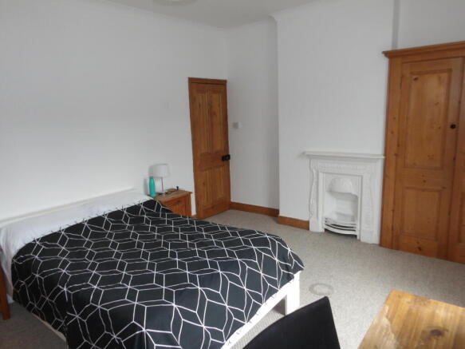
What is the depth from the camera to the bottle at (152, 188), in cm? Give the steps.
Opposite edges: (151, 176), (153, 197)
Real span parallel to the image plane ≈ 25.6 cm
Apparent span = √((153 - 151)² + (197 - 176)²) = 21 px
Focal length ≈ 320 px
Distance = focal length × real span / apparent span = 320 × 25.6 / 21 = 390.1 cm
